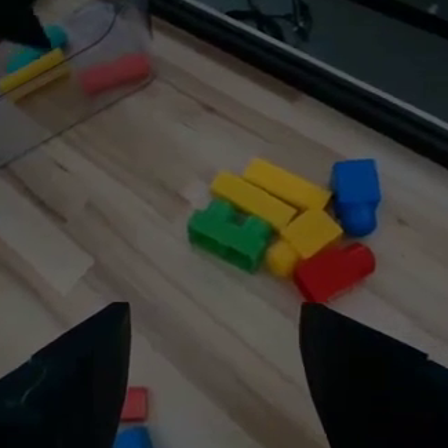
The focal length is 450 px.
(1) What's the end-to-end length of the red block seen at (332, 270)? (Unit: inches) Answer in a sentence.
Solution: The maximum extent of the red block seen at (332, 270) is roughly 2.4in.
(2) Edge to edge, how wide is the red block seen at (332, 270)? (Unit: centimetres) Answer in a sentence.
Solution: To grasp the red block seen at (332, 270), the gripper must open about 3.5cm.
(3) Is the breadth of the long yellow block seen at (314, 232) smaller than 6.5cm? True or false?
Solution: true
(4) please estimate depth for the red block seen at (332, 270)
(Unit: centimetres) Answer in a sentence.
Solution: The red block seen at (332, 270) appears at a camera distance of 33.7cm.
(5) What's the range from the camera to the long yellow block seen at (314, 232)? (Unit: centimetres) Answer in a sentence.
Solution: Looking through the camera, the long yellow block seen at (314, 232) is about 35.0cm away.
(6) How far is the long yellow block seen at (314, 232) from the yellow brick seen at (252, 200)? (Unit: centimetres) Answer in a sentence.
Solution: The actual distance between the long yellow block seen at (314, 232) and the yellow brick seen at (252, 200) is close to 6.1cm.
